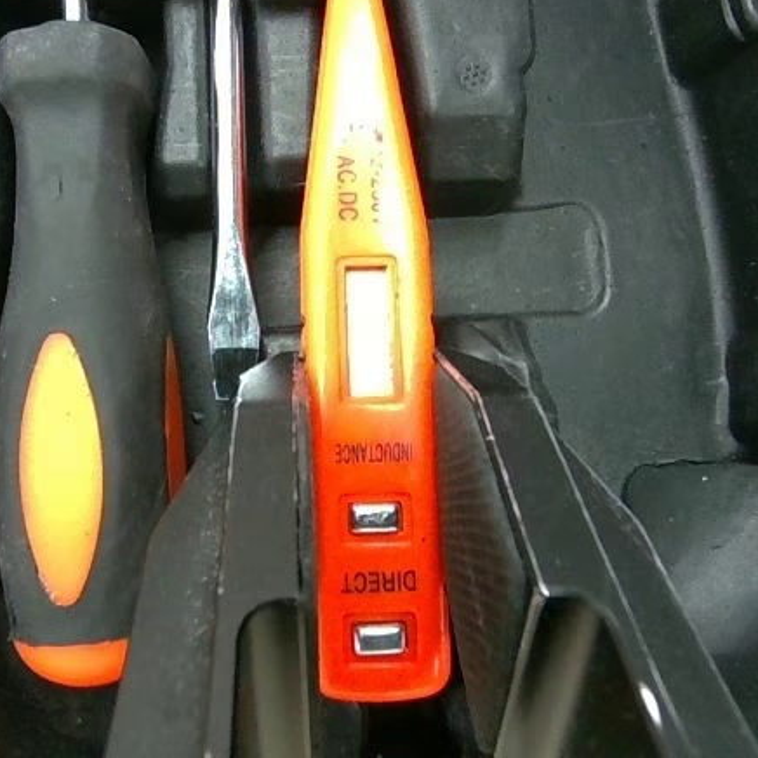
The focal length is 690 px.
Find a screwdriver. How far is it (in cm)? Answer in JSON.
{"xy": [86, 419], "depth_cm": 9.1}
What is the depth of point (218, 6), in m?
0.103
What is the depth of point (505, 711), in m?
0.063
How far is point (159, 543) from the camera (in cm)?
6.4
